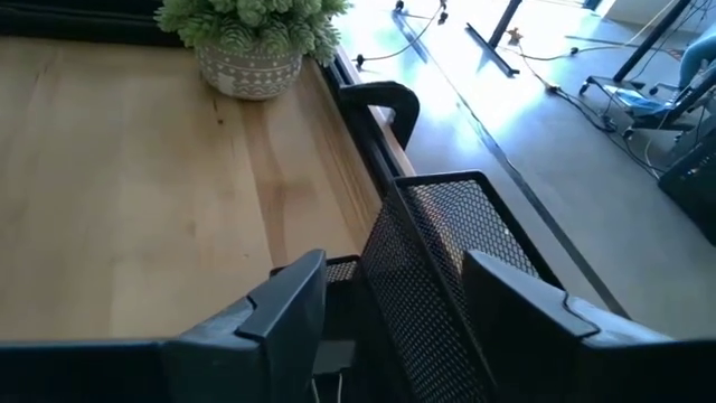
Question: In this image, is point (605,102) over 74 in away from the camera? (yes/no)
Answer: Yes

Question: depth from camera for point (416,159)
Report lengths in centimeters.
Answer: 173.1 cm

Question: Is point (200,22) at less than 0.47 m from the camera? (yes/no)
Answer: Yes

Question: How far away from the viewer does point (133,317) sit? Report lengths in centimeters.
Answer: 19.2 cm

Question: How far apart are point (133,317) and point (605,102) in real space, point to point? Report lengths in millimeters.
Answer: 3294 mm

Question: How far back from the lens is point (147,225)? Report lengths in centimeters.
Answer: 22.8 cm

